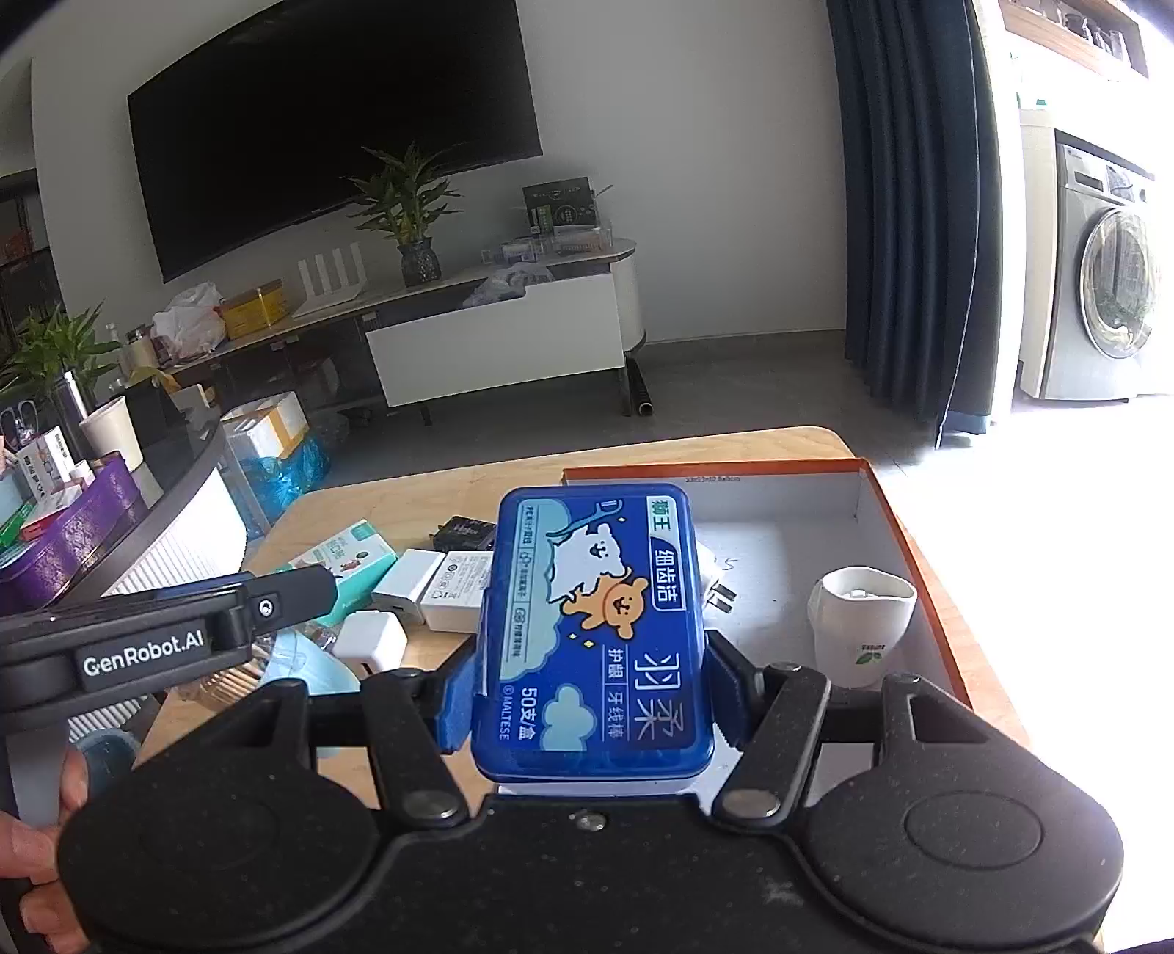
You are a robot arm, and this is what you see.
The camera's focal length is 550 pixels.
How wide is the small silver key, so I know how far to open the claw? Small silver key not visible.
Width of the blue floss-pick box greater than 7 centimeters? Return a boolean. False
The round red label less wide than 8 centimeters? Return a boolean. No round red label visible.
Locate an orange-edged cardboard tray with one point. <872, 505>
